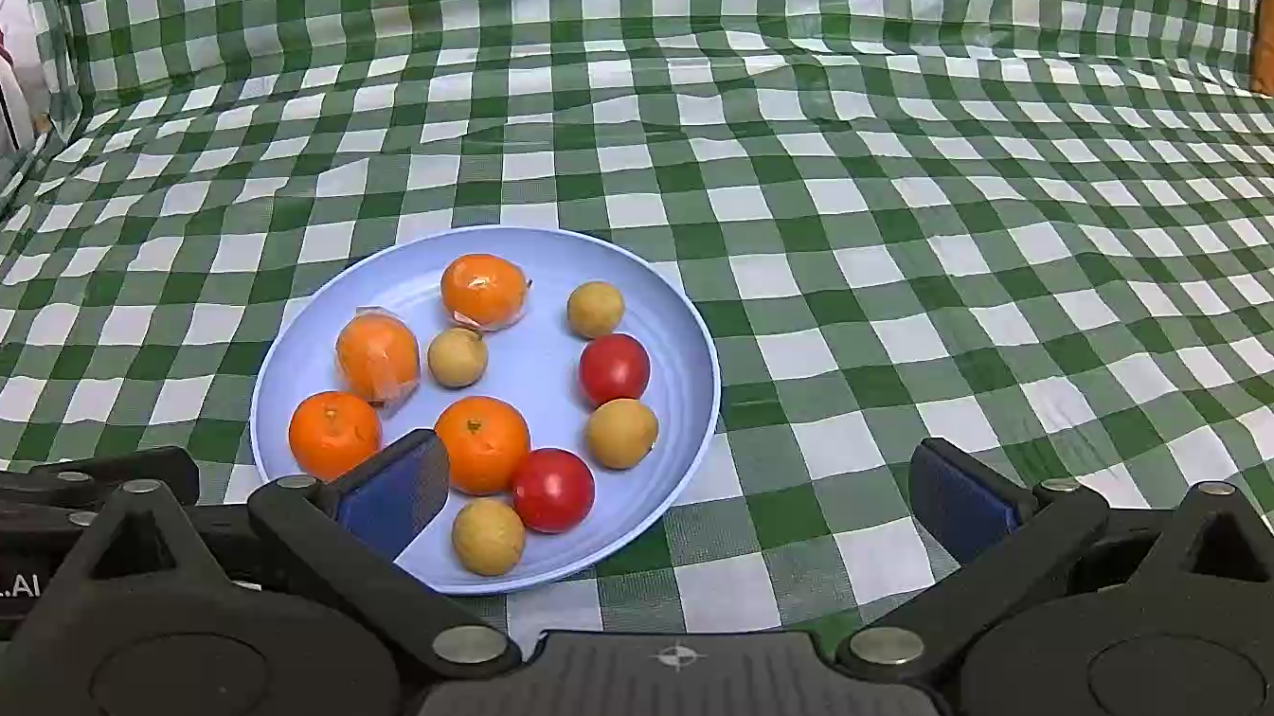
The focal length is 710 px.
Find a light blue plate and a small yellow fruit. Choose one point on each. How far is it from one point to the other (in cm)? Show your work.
Light blue plate: pixel (530, 371), depth ~ 31.0 cm
Small yellow fruit: pixel (619, 431), depth ~ 26.3 cm
Gap across the image ~ 4.6 cm
Depth gap = 31.0 - 26.3 = 4.7 cm
Total distance = sqrt(gap across the image**2 + depth gap**2) = sqrt(4.6**2 + 4.7**2) = 6.6 cm
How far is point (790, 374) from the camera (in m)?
0.320
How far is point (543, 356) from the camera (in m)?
0.316
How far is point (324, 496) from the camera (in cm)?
9.0
